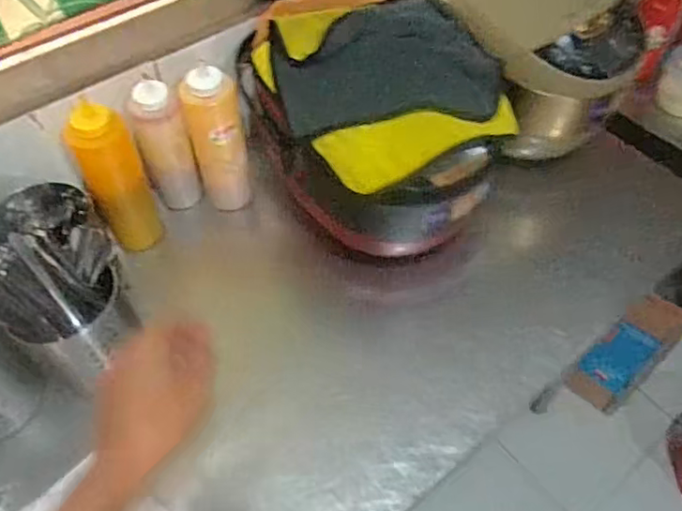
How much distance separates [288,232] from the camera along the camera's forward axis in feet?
3.199

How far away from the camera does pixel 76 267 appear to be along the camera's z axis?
2.316 feet

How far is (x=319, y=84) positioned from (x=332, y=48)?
4.4 cm

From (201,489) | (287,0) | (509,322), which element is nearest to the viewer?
(201,489)

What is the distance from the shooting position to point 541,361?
4.709ft

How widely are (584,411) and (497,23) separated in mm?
1024

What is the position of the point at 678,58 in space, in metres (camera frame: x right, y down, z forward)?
(0.549, -0.321, 0.963)

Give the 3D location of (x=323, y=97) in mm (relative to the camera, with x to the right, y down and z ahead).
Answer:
(-21, -190, 718)

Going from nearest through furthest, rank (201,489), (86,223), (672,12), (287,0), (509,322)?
(201,489)
(86,223)
(287,0)
(672,12)
(509,322)

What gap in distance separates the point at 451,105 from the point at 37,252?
49.3 centimetres

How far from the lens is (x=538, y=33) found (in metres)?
0.774

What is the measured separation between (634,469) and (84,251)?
4.438ft

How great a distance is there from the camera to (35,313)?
0.673 m

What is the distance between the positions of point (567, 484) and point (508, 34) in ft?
3.733

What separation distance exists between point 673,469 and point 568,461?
25.7 cm

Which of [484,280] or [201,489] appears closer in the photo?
[201,489]

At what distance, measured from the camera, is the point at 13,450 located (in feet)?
2.292

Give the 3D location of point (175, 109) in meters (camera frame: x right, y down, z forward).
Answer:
(-0.212, -0.188, 0.772)

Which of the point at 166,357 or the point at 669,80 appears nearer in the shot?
the point at 166,357

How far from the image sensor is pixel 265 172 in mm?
925

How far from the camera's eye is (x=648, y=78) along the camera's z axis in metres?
1.010

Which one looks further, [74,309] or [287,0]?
[287,0]

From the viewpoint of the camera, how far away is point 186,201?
0.890m
